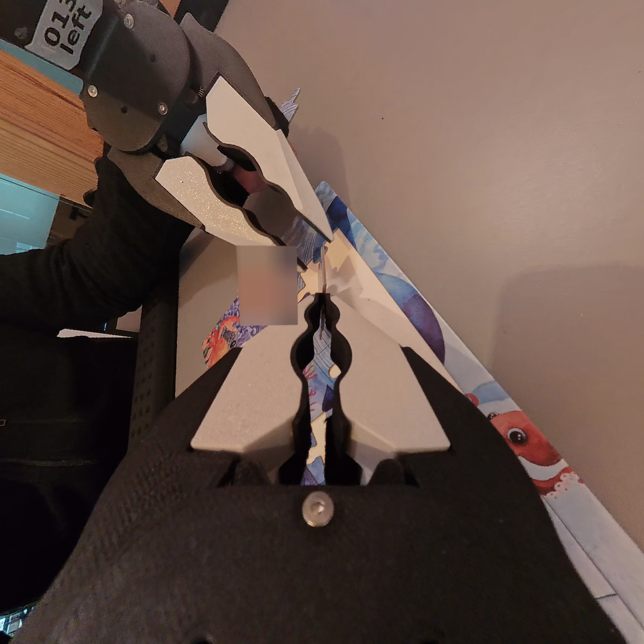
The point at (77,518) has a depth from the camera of 313mm.
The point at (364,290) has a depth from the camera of 171mm.
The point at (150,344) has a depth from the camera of 374mm.
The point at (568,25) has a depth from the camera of 122mm.
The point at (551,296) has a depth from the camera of 108mm.
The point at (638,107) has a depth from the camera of 101mm.
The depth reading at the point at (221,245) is 325mm.
